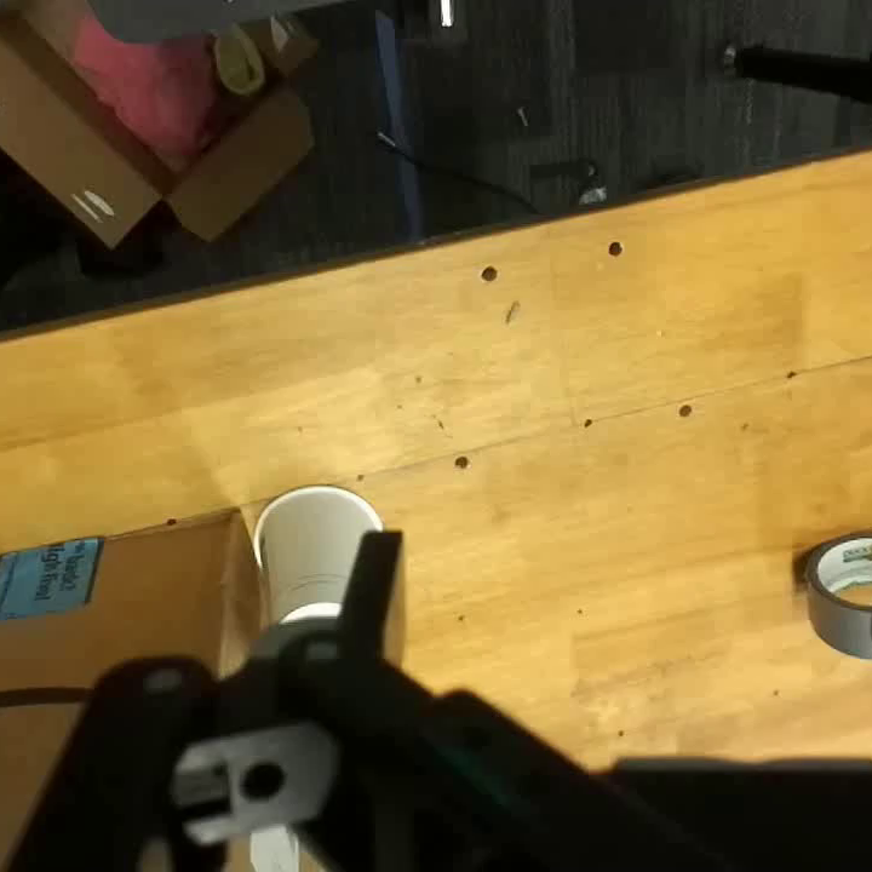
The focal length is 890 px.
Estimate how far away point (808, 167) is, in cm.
55.4
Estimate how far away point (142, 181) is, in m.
1.255
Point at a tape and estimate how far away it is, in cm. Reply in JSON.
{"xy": [841, 567], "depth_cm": 68.4}
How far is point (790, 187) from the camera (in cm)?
55.8
